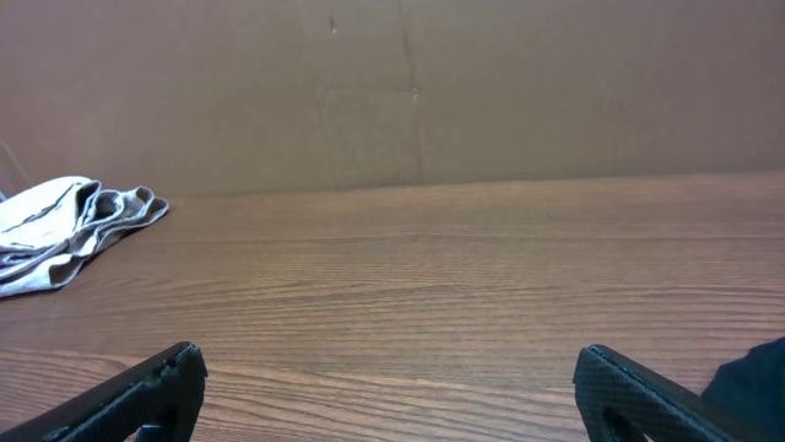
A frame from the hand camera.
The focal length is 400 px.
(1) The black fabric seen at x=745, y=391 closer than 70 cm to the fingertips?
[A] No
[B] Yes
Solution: B
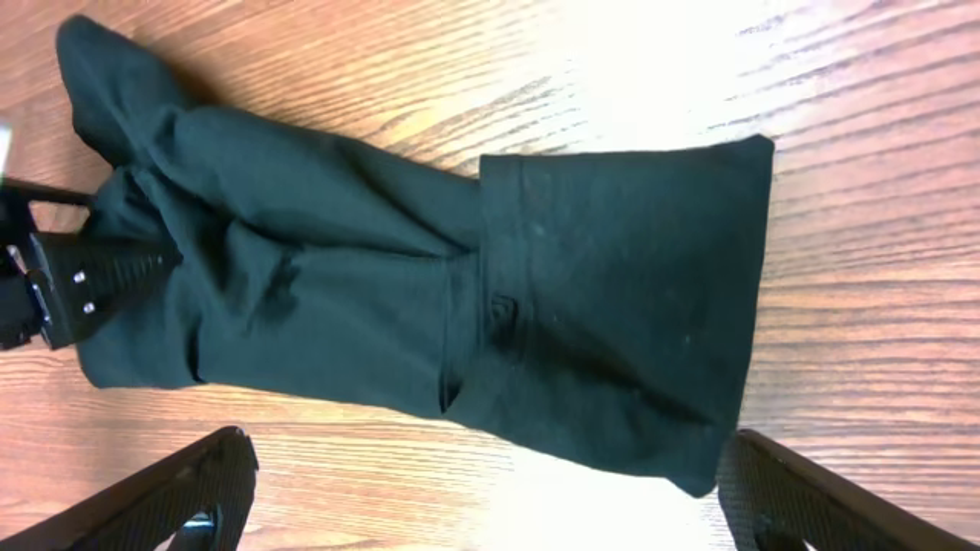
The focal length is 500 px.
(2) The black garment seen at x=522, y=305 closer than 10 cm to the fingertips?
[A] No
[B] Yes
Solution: A
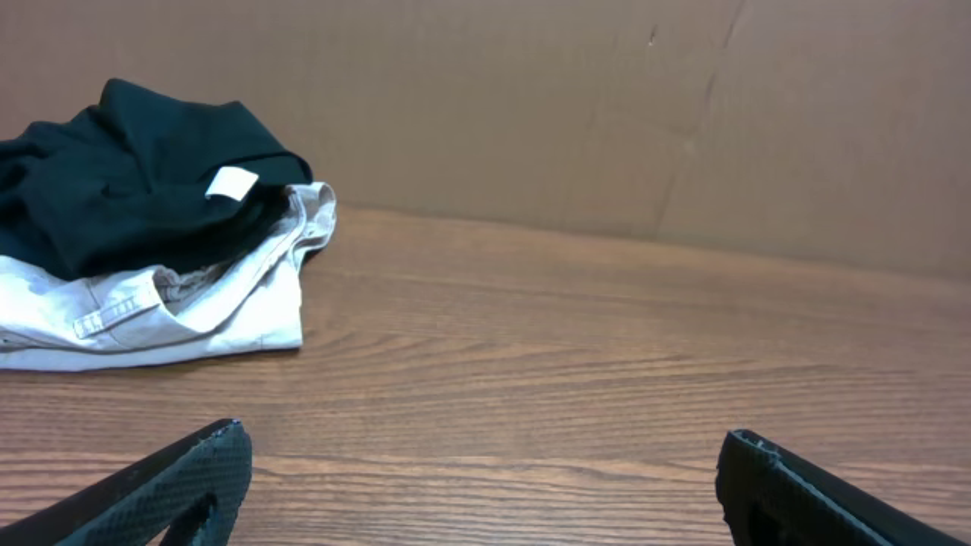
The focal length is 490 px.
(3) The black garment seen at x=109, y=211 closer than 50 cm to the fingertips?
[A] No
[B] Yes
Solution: B
